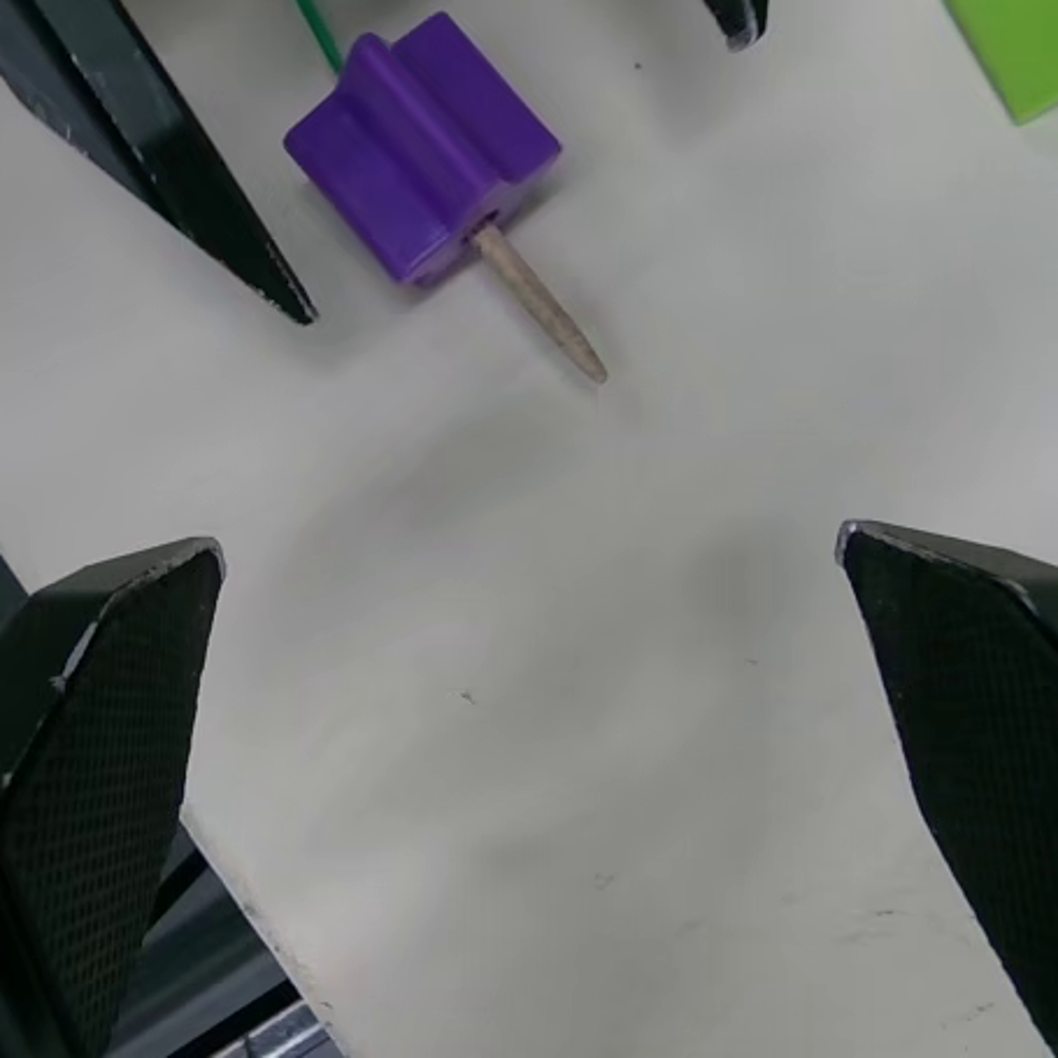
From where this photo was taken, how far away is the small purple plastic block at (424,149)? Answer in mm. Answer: 132
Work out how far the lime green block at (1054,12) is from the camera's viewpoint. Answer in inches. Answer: 6
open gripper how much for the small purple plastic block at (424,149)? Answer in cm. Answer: 3
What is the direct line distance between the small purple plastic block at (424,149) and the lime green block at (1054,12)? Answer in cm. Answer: 11
